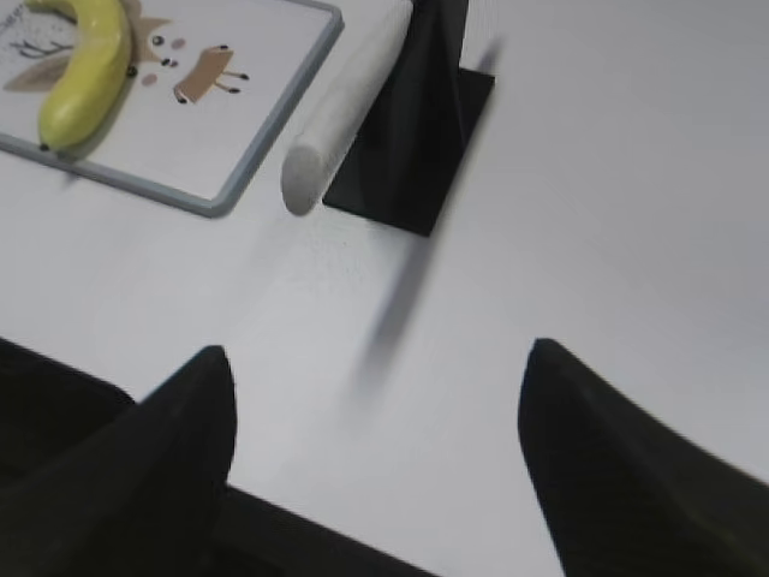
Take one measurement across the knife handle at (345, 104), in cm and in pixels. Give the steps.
Physical size ≈ 2.1 cm
Edges: (324, 93), (366, 115)
Size in the image = √((366 - 324)² + (115 - 93)²) = 47 px
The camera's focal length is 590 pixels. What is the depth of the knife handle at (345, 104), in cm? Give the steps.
Distance from the camera = focal length × physical size / size in the image = 590 × 2.1 / 47 = 26.4 cm
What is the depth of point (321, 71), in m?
0.46
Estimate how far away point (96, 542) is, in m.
0.07
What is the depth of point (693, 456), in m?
0.08
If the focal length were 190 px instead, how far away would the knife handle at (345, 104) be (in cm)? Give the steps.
Distance from the camera = focal length × physical size / size in the image = 190 × 2.1 / 47 = 8.5 cm
